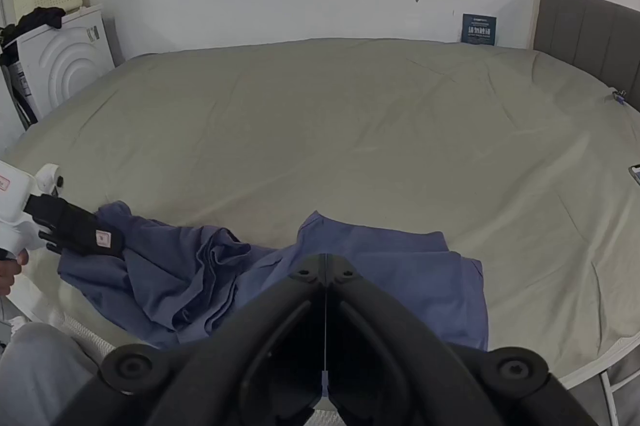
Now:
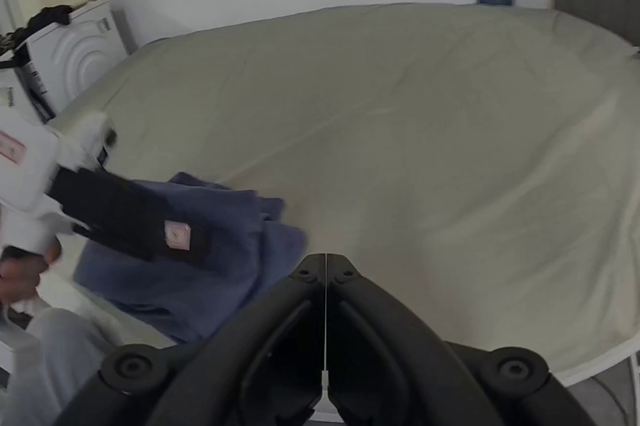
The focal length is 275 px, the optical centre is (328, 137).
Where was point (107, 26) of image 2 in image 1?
[96, 35]
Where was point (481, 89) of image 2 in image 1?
[458, 130]
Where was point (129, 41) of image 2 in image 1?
[117, 53]
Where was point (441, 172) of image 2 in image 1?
[417, 210]
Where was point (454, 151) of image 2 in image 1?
[430, 190]
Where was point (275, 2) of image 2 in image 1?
[264, 28]
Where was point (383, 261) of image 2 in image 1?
hidden
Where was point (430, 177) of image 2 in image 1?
[406, 215]
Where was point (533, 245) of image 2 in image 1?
[501, 279]
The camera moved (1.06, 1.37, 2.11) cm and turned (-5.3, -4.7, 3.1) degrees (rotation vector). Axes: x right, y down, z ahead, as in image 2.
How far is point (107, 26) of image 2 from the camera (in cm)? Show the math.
In image 1: (96, 35)
Lens distortion: too large to triangulate
Depth ~ 103.0 cm
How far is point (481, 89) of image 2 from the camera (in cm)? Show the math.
In image 1: (458, 130)
Lens distortion: too large to triangulate
Depth ~ 43.2 cm
